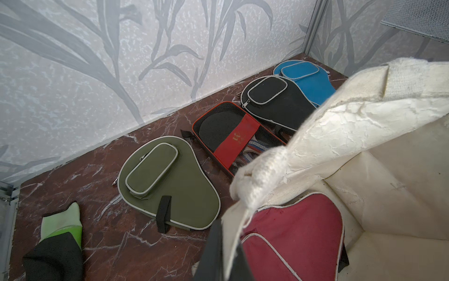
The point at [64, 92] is 0.158 m above the tabletop.
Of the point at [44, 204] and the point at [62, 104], the point at [44, 204] is lower.
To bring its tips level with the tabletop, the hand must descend 0.280 m.
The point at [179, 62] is 0.129 m above the tabletop.
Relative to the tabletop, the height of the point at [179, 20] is 0.231 m.
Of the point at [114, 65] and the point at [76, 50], the point at [76, 50] is higher.
